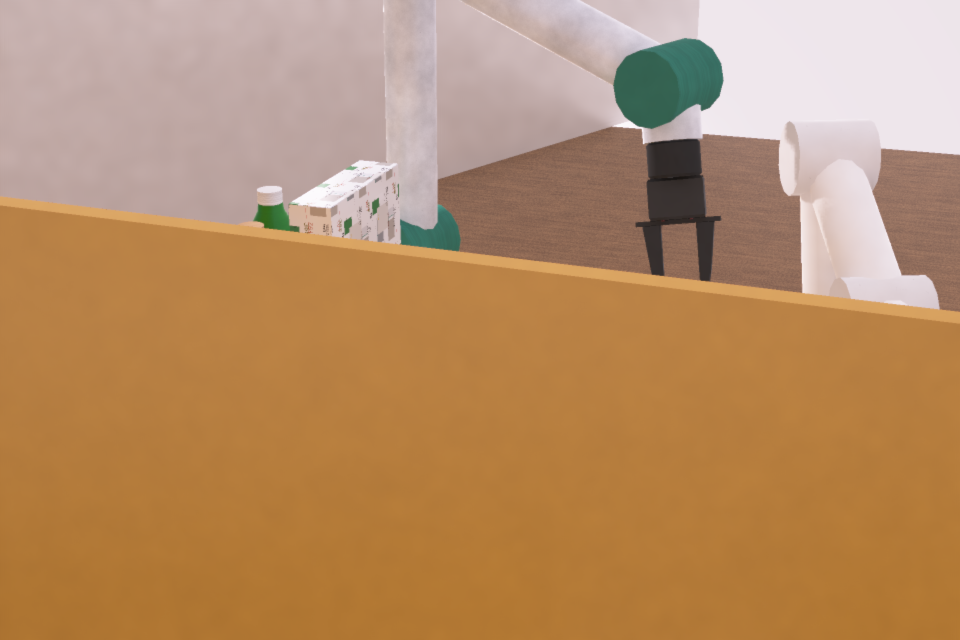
Determine the distance from the spot at (269, 146) to the spot at (659, 253). Measure in m. No need to be exact. Just the number.
3.3
I want to know how far the spot at (347, 86) is from the spot at (650, 217). Measure in m. No need to be exact. Just the number.
3.4
How far into the scene is the spot at (871, 131), counting from the camera? Measure in m. No need to be exact. Just the number.
1.5
I'd like the distance from the camera to the spot at (269, 146). Measure in m. No need to be exact. Just the number.
4.6
Which one is more distant from the lens: the spot at (347, 86) or the spot at (669, 156)?
spot at (347, 86)
Check if the spot at (650, 217) is closer to camera than the spot at (433, 197). Write 1 for yes and 0 for no.
1
